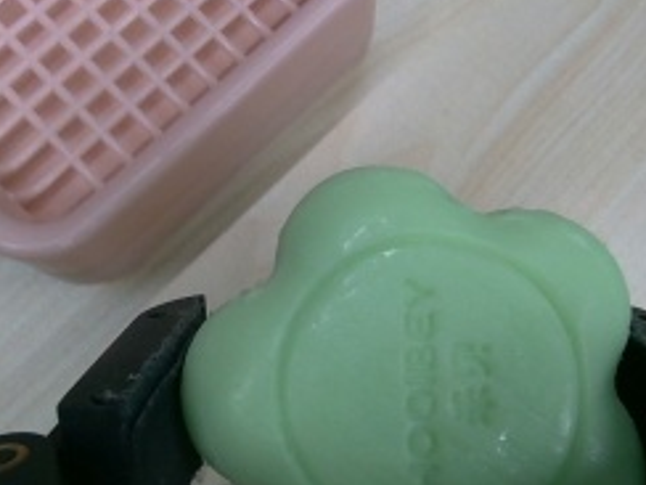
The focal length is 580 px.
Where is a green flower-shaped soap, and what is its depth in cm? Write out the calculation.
Position in the image: (414, 396)
Edge pixels: (184, 392), (615, 392)
Size in the image = 615 - 184 = 431 px
Physical size ≈ 5.8 cm
Distance = focal length * physical size / size in the image = 580 * 5.8 / 431 = 7.8 cm
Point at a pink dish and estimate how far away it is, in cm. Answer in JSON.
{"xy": [93, 107], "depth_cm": 15.3}
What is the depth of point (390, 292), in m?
0.07
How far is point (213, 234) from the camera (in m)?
0.16
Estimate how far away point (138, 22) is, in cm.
15.8
